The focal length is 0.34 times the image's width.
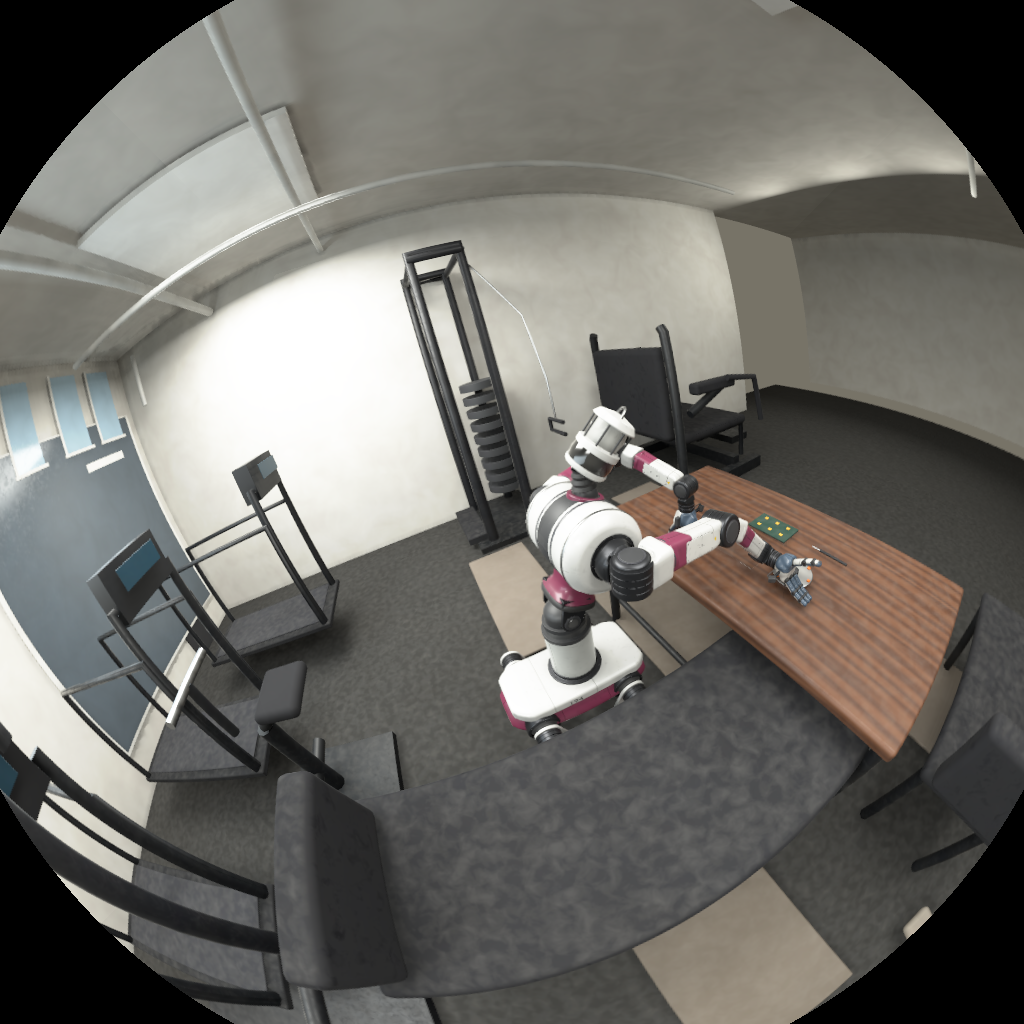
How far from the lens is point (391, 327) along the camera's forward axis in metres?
2.943

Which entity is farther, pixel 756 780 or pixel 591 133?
pixel 591 133

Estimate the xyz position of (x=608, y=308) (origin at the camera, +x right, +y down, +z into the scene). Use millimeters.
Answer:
(1129, -2382, 3529)

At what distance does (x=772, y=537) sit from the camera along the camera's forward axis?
3.782ft

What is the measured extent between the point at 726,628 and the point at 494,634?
1423mm

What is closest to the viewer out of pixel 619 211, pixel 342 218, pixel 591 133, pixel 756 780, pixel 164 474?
pixel 756 780

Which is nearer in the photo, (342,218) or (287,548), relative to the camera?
(342,218)

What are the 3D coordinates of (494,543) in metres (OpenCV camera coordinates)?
(-0.154, 0.276, 3.071)

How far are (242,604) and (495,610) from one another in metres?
3.369

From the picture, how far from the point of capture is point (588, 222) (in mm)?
3046

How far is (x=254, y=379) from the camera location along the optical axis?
264.2 cm

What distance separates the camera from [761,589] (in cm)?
96.6

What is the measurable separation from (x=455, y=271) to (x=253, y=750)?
4115 mm

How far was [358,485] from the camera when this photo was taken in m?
3.398

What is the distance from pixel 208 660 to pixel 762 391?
381.90 inches

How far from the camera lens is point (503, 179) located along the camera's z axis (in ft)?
7.544

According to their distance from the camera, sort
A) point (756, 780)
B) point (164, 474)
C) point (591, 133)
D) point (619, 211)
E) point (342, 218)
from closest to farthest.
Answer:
1. point (756, 780)
2. point (591, 133)
3. point (342, 218)
4. point (164, 474)
5. point (619, 211)

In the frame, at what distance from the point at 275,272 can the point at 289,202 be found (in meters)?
1.117

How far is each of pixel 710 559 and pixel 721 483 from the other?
66.6 cm

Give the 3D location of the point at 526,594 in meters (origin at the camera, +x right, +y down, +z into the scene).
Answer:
(0.101, 0.577, 2.409)

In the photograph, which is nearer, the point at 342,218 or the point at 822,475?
the point at 342,218

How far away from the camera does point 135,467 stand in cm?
213.1

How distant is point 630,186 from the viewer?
268.6 centimetres
